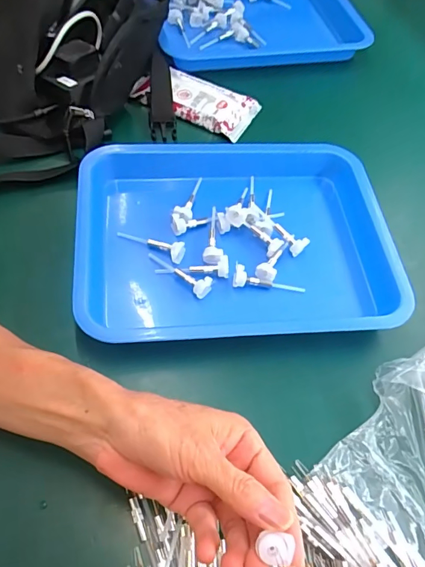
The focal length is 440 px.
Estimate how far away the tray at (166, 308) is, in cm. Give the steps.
Opposite edges: (73, 256), (400, 256)
Actual span ≈ 30.1 cm
Apparent span = 400 - 73 = 327 px
Depth = focal length · actual span / apparent span = 440 · 30.1 / 327 = 40.5 cm
